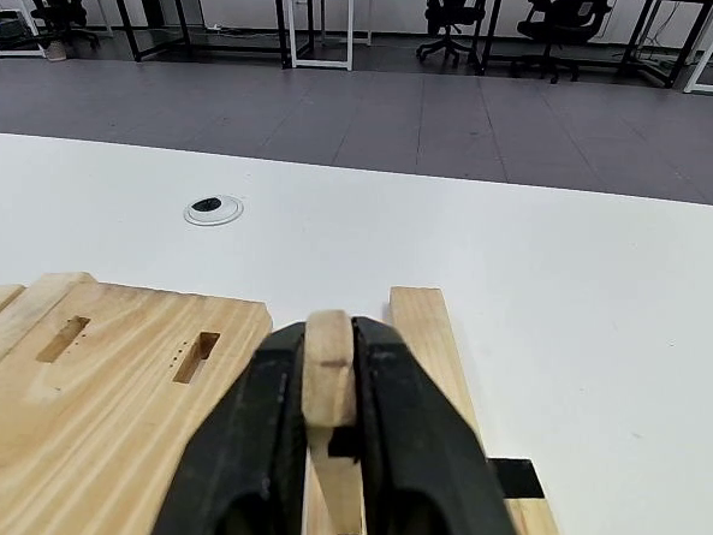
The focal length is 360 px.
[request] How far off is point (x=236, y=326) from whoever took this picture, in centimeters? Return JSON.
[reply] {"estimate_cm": 18.8}
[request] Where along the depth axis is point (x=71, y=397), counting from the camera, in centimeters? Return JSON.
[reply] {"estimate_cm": 15.4}
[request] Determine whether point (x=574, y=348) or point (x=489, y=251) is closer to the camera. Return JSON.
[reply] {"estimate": "point (x=574, y=348)"}
